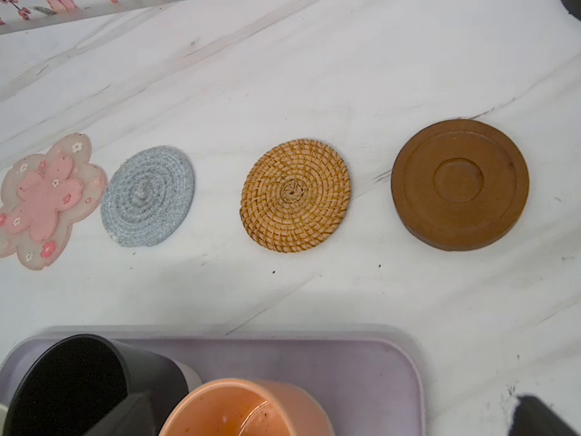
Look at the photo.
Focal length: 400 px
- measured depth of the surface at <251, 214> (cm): 38
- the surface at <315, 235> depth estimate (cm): 35
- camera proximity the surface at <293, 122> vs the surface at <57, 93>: surface at <293, 122>
